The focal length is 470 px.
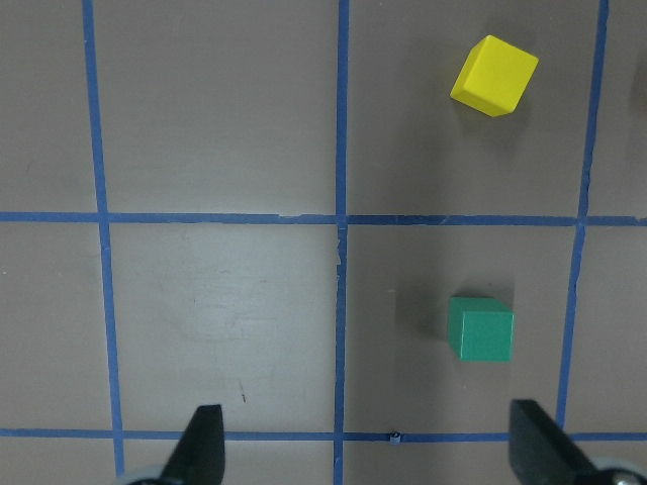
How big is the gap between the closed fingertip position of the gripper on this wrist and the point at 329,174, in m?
0.33

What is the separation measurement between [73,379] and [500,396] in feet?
1.50

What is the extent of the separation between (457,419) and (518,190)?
0.25m

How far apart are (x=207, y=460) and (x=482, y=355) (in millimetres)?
364

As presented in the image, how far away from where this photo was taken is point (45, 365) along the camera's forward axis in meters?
0.49

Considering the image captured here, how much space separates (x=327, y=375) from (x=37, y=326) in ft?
1.00

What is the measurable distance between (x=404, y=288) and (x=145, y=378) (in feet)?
0.95

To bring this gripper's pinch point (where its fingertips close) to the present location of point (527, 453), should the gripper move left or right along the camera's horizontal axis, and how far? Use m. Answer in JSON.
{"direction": "right", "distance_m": 0.044}

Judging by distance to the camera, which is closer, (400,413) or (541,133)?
(541,133)

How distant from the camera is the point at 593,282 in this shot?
482 millimetres

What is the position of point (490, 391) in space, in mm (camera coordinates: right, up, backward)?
(176, -158, -502)

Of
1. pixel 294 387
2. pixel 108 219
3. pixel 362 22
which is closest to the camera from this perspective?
pixel 362 22

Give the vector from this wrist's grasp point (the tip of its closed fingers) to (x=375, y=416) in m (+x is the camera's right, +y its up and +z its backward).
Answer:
(0.041, -0.129, -0.346)

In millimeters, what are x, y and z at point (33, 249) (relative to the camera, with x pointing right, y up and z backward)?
(-296, -5, -474)

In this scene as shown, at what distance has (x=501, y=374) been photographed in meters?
0.50

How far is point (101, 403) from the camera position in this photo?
50.3 centimetres

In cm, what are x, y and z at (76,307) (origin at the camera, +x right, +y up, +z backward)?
(-25.8, -6.6, -48.5)

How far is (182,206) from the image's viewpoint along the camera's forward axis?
467mm

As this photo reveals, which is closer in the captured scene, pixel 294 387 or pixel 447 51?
pixel 447 51

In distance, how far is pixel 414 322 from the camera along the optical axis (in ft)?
1.60

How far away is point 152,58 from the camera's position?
0.44 metres

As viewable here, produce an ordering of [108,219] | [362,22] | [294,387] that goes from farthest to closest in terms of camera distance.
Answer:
1. [294,387]
2. [108,219]
3. [362,22]

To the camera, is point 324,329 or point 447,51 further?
point 324,329

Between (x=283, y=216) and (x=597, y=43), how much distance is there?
34.2cm

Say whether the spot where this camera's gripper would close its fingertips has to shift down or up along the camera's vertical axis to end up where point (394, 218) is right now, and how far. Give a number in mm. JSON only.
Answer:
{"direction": "up", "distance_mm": 83}

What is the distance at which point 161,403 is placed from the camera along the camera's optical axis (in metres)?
0.50

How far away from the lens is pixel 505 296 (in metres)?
0.48
